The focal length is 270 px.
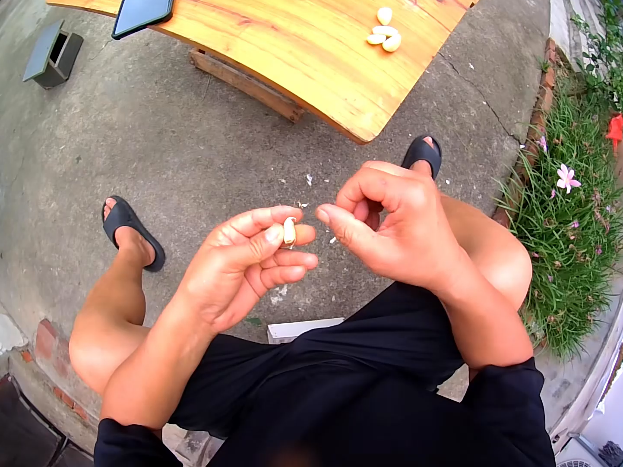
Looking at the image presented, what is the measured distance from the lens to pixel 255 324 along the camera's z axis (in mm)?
754

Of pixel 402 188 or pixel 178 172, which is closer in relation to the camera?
pixel 402 188

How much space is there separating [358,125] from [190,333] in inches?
9.94

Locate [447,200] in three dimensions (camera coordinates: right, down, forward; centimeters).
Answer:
(29.2, -7.4, 51.7)

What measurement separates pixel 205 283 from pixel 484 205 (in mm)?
949

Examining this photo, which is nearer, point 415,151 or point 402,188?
point 402,188

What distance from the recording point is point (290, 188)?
2.396 feet

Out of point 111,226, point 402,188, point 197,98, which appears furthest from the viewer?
point 197,98

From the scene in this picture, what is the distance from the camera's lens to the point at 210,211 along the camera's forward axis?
70.8 cm

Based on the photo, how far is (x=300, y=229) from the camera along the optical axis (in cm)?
24.7

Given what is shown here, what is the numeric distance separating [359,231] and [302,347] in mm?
328

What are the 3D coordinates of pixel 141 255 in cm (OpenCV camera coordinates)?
(-44.8, 5.2, 59.8)

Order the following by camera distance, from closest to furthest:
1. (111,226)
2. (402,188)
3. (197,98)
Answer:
(402,188)
(111,226)
(197,98)

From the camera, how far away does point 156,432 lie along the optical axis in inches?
9.12

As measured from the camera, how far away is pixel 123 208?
0.630 m

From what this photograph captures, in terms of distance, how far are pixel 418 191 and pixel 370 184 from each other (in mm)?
37

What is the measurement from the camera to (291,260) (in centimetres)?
25.5

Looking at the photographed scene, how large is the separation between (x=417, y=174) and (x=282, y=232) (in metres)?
0.130

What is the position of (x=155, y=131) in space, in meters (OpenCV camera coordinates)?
(-0.465, -0.317, 0.657)

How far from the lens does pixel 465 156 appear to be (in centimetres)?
78.8

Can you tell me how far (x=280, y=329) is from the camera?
2.326 ft

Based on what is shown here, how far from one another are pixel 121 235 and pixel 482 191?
1173mm
